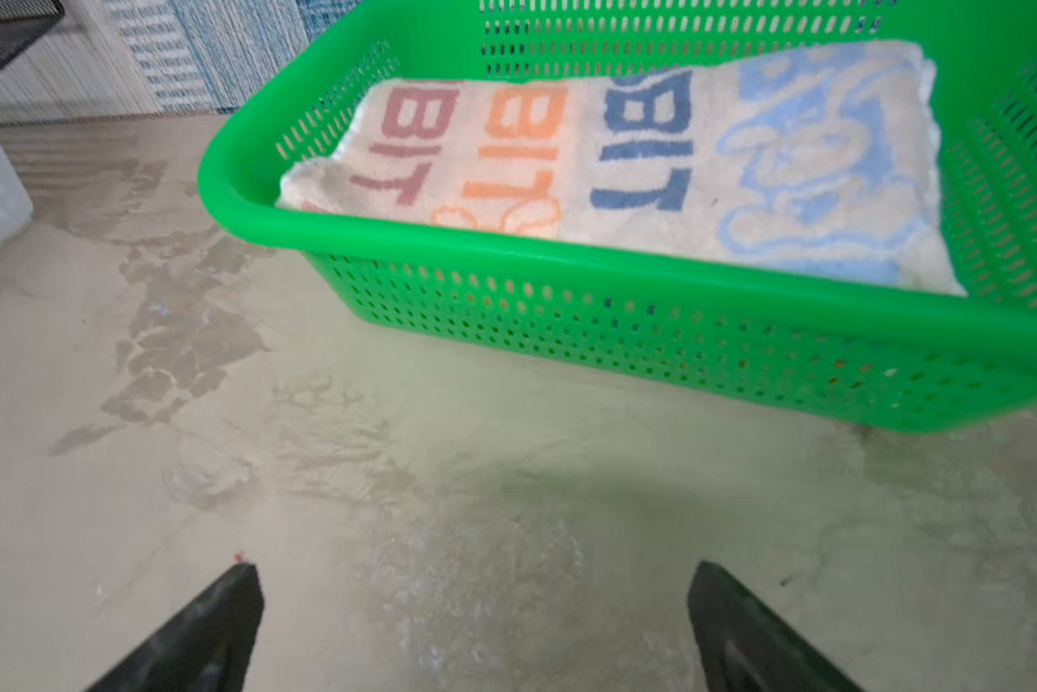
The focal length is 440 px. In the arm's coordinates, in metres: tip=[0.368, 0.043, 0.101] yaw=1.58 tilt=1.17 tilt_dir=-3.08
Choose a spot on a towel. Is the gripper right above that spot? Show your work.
Towel: pixel (768, 160)
Where the gripper would land: (501, 655)
Gap right in the picture ≈ 0.113 m
Gap up in the picture ≈ 0.135 m
Picture right, in the arm's axes = (cos(yaw), sin(yaw)) = (cos(1.58), sin(1.58)) = (-0.009, 1.000)
Picture up, in the arm's axes = (-sin(yaw), cos(yaw)) = (-1.000, -0.009)
Move = gap right * picture right + gap up * picture up = 0.113 * (-0.009, 1.000) + 0.135 * (-1.000, -0.009) = (-0.136, 0.112) m
Goal = tip + move = (0.368, 0.043) + (-0.136, 0.112) = (0.232, 0.155) m
Distance to move = sqrt((-0.136)^2 + 0.112^2) = 0.176 m
Lined up (within 0.02 m)? 0.176 >= 0.02, so no
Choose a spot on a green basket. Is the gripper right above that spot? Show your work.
Green basket: pixel (911, 361)
Where the gripper would land: (501, 655)
Gap right in the picture ≈ 0.137 m
Gap up in the picture ≈ 0.063 m
Picture right, in the arm's axes = (cos(yaw), sin(yaw)) = (cos(1.58), sin(1.58)) = (-0.009, 1.000)
Picture up, in the arm's axes = (-sin(yaw), cos(yaw)) = (-1.000, -0.009)
Move = gap right * picture right + gap up * picture up = 0.137 * (-0.009, 1.000) + 0.063 * (-1.000, -0.009) = (-0.064, 0.136) m
Goal = tip + move = (0.368, 0.043) + (-0.064, 0.136) = (0.304, 0.179) m
Distance to move = sqrt((-0.064)^2 + 0.136^2) = 0.150 m
Lined up (within 0.02 m)? 0.150 >= 0.02, so no
